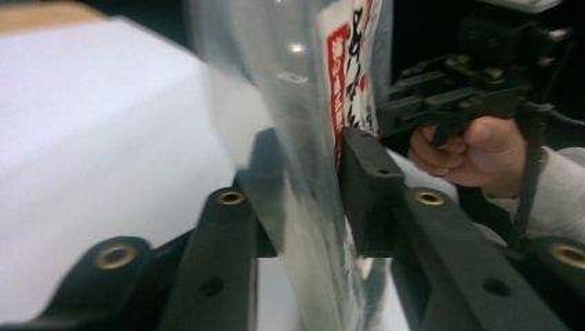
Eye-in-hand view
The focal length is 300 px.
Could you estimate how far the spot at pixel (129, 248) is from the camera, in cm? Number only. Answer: 6.1
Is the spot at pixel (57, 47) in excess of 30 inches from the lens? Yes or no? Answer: no
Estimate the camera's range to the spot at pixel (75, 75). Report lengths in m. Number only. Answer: 0.287
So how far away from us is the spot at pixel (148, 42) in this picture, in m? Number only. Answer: 0.389
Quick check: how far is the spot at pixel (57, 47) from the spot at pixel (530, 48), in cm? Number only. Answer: 42.9
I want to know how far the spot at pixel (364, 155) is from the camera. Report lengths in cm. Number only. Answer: 8.9
